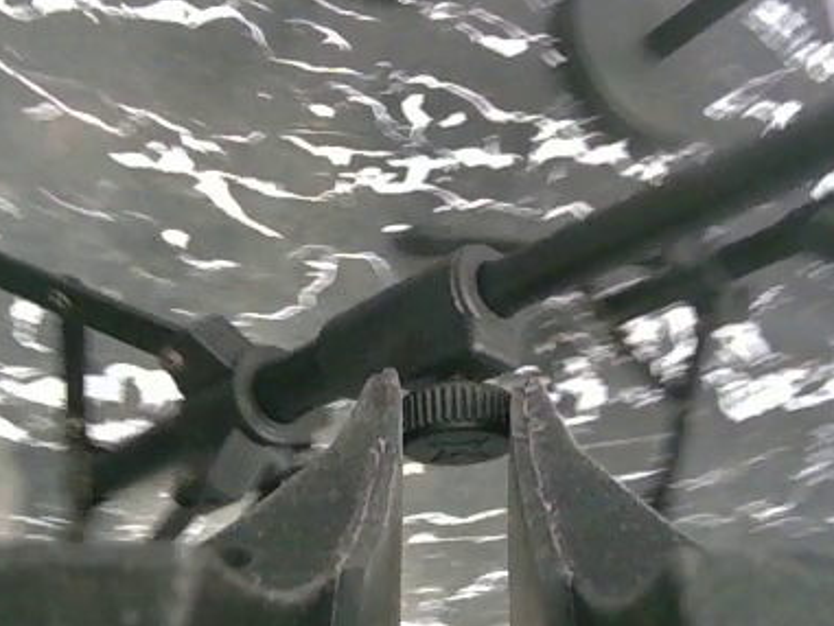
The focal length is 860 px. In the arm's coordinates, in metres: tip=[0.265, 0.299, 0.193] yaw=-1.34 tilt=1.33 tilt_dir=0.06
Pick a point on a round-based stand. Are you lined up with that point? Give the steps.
Round-based stand: pixel (646, 97)
Spot straight below the gripper: (461, 400)
Offset right in the picture ≈ 0.222 m
Offset up in the picture ≈ 0.243 m
Picture right, in the arm's axes = (cos(yaw), sin(yaw)) = (cos(-1.34), sin(-1.34)) = (0.229, -0.973)
Picture up, in the arm's axes = (-sin(yaw), cos(yaw)) = (0.973, 0.229)
Move = offset right × picture right + offset up × picture up = 0.222 × (0.229, -0.973) + 0.243 × (0.973, 0.229) = (0.287, -0.160) m
Target = tip + move = (0.265, 0.299) + (0.287, -0.160) = (0.552, 0.139) m
Length of the move = √(0.287² + (-0.160)²) = 0.329 m
Lined up (within 0.02 m)? 0.329 ≥ 0.02, so no
